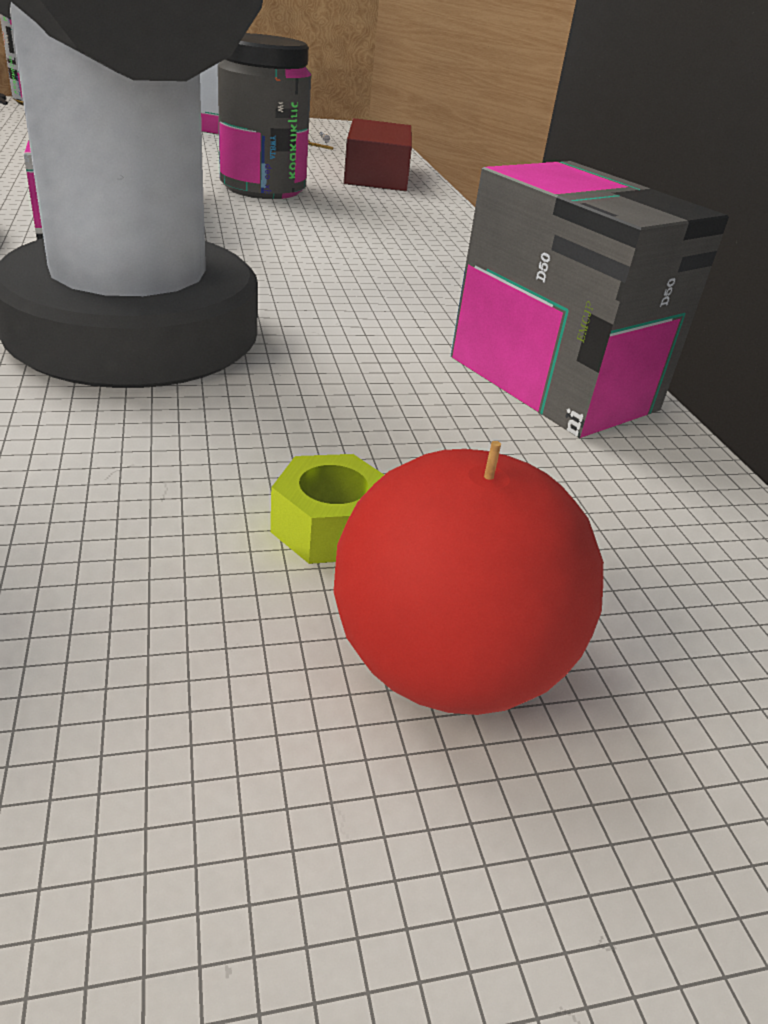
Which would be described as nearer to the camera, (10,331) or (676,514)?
(676,514)

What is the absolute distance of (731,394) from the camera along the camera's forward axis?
0.689m

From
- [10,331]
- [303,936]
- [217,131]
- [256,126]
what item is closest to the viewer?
[303,936]

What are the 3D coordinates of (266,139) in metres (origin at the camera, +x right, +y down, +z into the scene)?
(-0.089, -0.284, 0.599)

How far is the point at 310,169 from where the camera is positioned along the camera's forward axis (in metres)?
0.722

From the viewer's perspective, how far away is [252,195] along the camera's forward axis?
62.6 centimetres

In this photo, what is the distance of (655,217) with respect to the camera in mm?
326

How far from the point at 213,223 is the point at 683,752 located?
48.6 cm

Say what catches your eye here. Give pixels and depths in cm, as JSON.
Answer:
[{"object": "nut", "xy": [313, 518], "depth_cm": 26.3}, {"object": "box", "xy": [581, 290], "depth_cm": 34.2}]

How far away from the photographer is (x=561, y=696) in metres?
0.238

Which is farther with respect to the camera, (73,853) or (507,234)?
(507,234)

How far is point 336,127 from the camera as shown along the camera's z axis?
34.97 inches

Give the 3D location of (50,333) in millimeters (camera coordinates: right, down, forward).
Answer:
(-146, -78, 343)

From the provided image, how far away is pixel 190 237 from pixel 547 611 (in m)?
0.265

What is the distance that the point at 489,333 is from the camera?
1.296 feet

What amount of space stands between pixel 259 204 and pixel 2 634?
1.550 feet

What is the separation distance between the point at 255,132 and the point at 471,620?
1.733 ft

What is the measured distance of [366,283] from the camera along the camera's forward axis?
50.2cm
